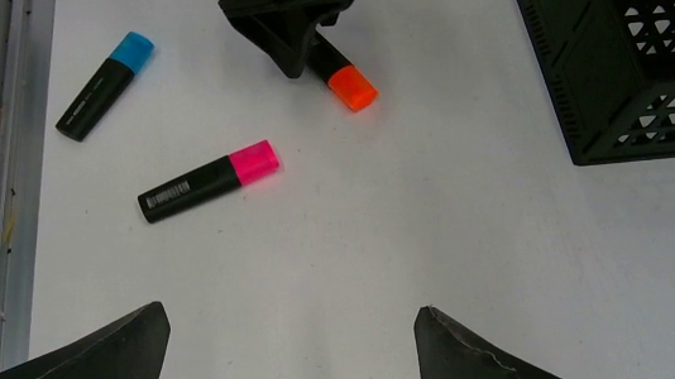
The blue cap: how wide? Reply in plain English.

Approximately 2.4 centimeters.

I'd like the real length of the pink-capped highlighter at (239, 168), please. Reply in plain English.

Maybe 10.4 centimeters.

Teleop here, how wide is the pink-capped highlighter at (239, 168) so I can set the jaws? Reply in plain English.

2.4 centimeters

